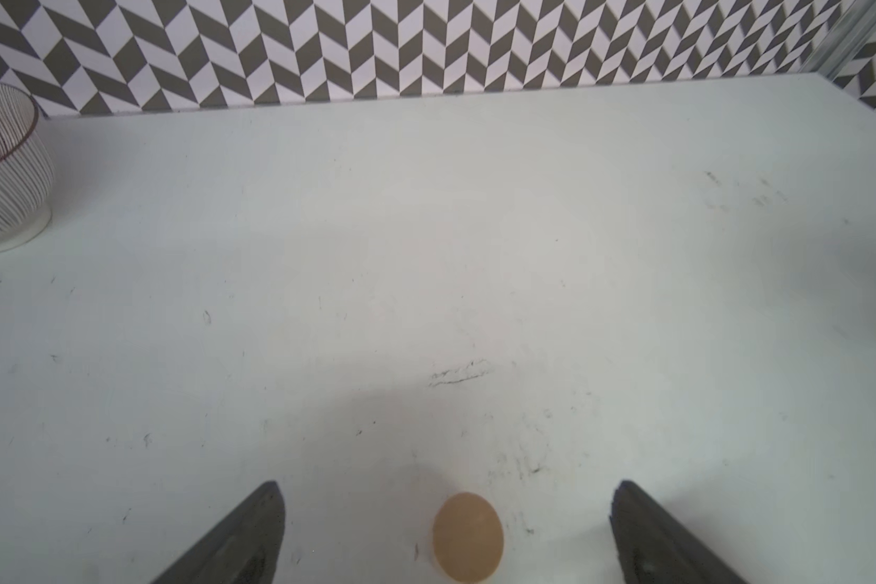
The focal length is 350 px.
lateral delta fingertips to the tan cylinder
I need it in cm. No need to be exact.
right: 1
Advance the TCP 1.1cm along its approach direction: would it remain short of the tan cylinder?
Yes
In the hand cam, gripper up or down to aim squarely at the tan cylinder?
down
